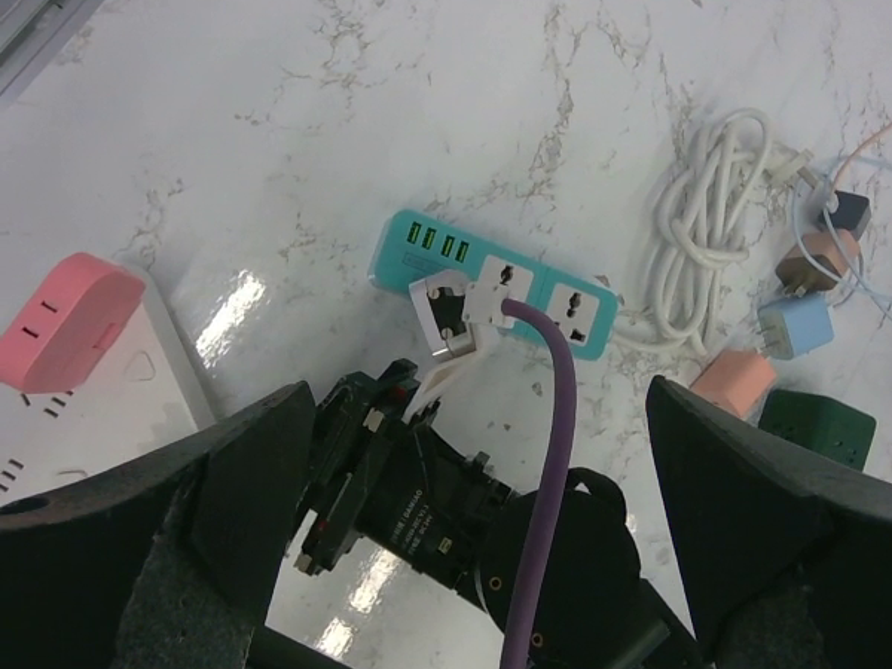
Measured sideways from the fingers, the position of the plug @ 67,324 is 18 cm left.
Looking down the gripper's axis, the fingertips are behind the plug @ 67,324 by 8 cm.
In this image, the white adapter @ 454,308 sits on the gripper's left.
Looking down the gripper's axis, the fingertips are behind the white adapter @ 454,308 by 10 cm.
